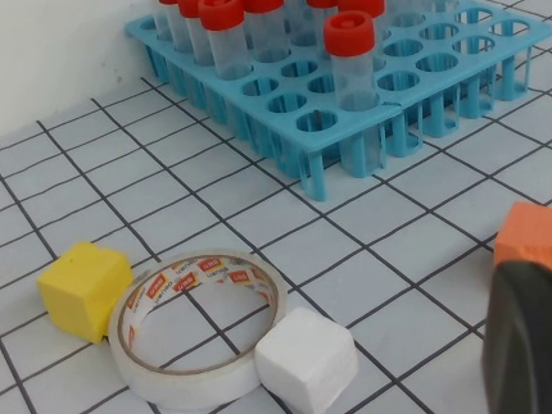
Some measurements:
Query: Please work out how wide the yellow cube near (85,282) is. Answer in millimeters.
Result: The true width of the yellow cube near (85,282) is 40 mm.
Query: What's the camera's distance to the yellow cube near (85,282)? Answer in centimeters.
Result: The camera sees the yellow cube near (85,282) at a depth of 40.1 cm.
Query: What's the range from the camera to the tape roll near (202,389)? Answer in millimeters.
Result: The distance between the lens and the tape roll near (202,389) is 358 mm.
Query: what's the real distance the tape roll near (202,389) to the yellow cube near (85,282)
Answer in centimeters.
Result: distance from the tape roll near (202,389) to the yellow cube near (85,282) is roughly 8.6 cm
